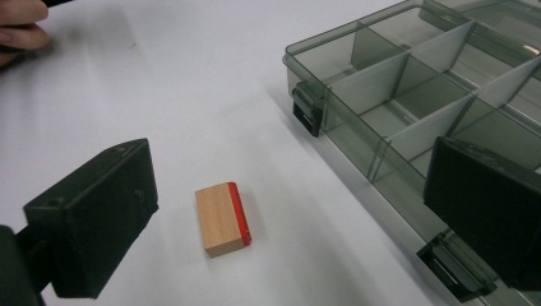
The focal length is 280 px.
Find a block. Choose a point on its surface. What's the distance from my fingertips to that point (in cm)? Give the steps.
Where the fingertips would meet: pixel (291, 174), depth ≈ 11.2 cm
Block: pixel (222, 219), depth ≈ 14.7 cm
Forward = object depth - fingertip depth = 14.7 - 11.2 = 3.5 cm
Right of the fingertips ≈ -3.4 cm
Down from the fingertips ≈ 2.7 cm
Distance = sqrt(forward^2 + right^2 + down^2) = sqrt(3.5^2 + (-3.4)^2 + 2.7^2) = 5.6 cm
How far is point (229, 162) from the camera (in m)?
0.188
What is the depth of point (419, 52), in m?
0.184
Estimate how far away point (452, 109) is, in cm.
15.0
